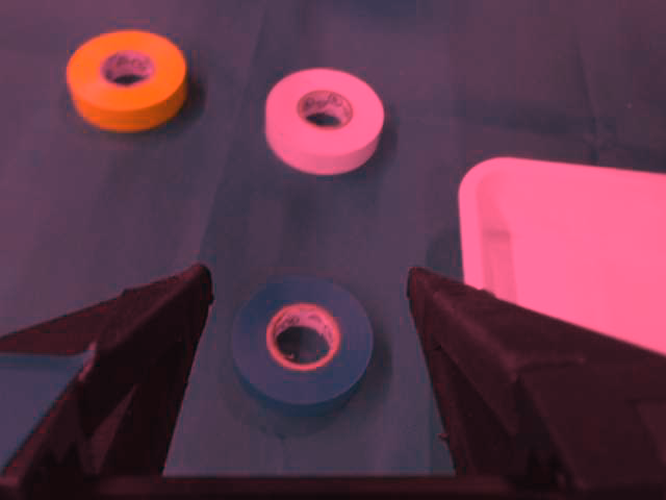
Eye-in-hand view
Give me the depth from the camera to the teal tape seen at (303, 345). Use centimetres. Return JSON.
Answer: {"value_cm": 35.8}
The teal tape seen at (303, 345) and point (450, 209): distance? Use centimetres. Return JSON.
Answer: {"value_cm": 13.2}
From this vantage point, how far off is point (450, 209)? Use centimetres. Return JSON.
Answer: {"value_cm": 42.0}
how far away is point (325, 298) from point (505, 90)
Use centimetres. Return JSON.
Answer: {"value_cm": 23.3}
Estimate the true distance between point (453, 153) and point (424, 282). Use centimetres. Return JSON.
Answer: {"value_cm": 31.9}
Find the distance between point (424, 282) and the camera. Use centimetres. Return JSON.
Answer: {"value_cm": 14.4}
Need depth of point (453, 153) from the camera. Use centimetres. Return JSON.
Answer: {"value_cm": 44.8}
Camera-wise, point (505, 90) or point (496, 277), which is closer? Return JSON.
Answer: {"value": "point (496, 277)"}
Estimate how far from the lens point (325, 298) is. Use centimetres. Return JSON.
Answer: {"value_cm": 35.7}
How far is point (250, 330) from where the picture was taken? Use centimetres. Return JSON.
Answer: {"value_cm": 34.2}
